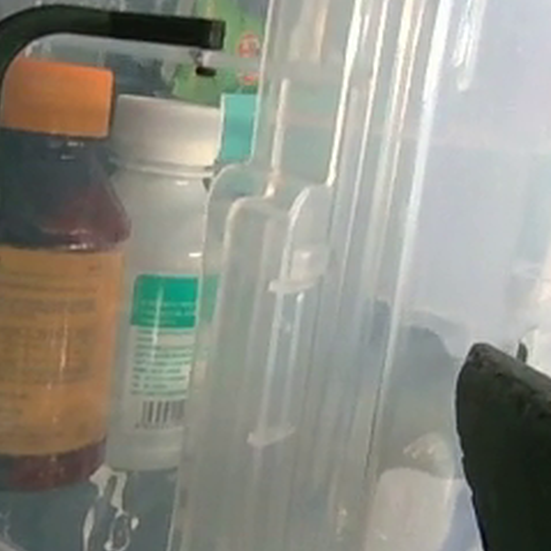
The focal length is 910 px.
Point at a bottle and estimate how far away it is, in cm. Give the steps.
Position in the image: (164, 139)
Edges: (133, 468), (170, 101)
Span in the image = √((170 - 133)² + (468 - 101)²) = 369 px
Real span ≈ 9.7 cm
Depth = focal length · real span / span in the image = 910 · 9.7 / 369 = 23.9 cm
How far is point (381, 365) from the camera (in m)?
0.128
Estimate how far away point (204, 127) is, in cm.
24.2
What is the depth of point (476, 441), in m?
0.137
